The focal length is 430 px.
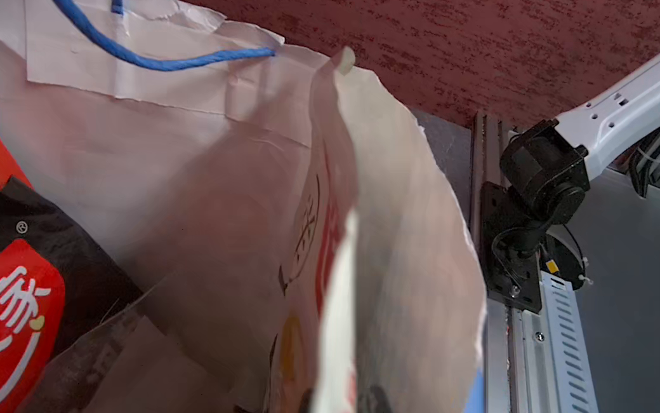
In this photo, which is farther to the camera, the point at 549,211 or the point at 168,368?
the point at 549,211

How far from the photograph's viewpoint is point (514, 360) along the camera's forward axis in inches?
17.34

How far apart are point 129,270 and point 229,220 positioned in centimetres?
8.2

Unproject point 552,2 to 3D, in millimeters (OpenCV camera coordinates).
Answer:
(357, -307, 647)

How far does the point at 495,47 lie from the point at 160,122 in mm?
656

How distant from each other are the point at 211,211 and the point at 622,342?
0.485 metres

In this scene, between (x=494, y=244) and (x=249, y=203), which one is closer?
(x=249, y=203)

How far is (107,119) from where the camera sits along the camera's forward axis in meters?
0.223

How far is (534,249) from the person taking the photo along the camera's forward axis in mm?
516

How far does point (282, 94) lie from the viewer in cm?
20.7

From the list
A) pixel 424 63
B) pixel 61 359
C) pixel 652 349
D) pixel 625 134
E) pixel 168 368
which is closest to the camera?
pixel 61 359

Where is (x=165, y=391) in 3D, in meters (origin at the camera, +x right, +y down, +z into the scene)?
(-0.087, 0.091, 0.241)

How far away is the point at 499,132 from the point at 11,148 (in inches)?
28.13

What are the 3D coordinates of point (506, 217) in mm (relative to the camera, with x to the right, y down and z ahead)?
(212, 11, 506)

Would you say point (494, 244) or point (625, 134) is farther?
point (494, 244)

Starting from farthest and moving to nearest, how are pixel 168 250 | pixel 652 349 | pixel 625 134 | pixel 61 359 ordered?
pixel 652 349
pixel 625 134
pixel 168 250
pixel 61 359

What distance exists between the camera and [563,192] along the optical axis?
43.7 centimetres

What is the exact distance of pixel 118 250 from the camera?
0.911 feet

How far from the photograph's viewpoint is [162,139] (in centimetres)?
22.9

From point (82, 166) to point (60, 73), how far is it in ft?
0.171

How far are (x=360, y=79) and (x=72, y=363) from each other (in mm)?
196

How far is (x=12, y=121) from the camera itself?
22.0 centimetres

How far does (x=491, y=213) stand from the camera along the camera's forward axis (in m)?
0.551
